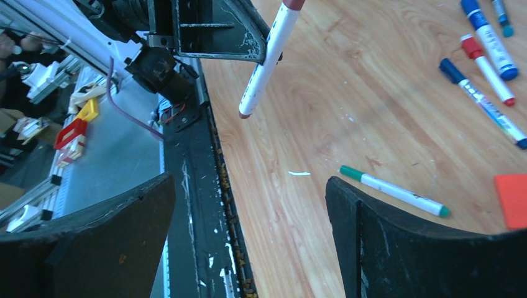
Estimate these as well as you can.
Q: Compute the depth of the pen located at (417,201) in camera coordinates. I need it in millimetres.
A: 281
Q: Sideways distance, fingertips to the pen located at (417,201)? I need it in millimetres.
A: right: 173
